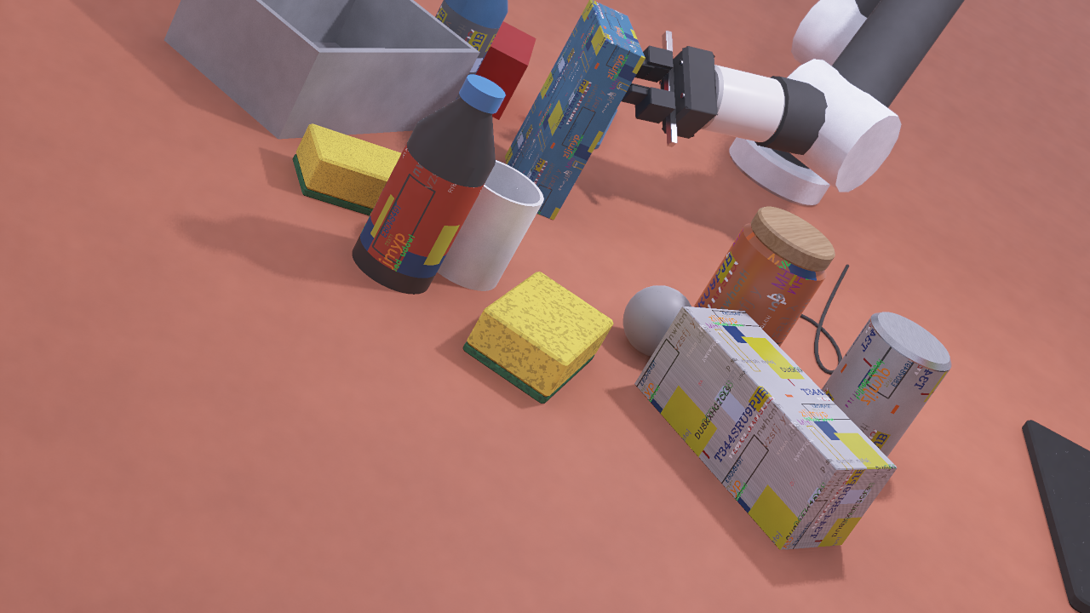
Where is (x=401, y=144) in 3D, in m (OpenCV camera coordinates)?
(-0.124, -0.140, 1.458)

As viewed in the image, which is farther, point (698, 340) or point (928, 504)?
point (928, 504)

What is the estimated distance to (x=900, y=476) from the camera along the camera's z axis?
1.382m

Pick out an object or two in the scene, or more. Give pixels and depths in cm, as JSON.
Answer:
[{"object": "bottle", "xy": [431, 191], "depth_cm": 119.0}, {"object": "box", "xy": [764, 428], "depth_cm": 119.6}]

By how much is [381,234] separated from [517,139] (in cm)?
34.4

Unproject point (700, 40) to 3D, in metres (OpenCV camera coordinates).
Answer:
(0.205, -0.351, 2.226)

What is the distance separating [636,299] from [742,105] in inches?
11.85

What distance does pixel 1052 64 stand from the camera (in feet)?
11.102

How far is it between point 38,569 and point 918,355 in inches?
28.80

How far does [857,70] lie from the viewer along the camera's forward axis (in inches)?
63.29

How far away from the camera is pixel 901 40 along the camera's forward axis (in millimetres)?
1634

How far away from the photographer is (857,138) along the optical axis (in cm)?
155.3

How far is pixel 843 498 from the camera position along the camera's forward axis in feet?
3.882

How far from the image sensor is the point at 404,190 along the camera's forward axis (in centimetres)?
119.8

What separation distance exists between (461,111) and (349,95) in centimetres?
22.7

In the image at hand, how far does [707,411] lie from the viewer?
1234mm

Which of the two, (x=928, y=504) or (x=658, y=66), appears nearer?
(x=928, y=504)

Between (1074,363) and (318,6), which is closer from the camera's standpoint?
(318,6)
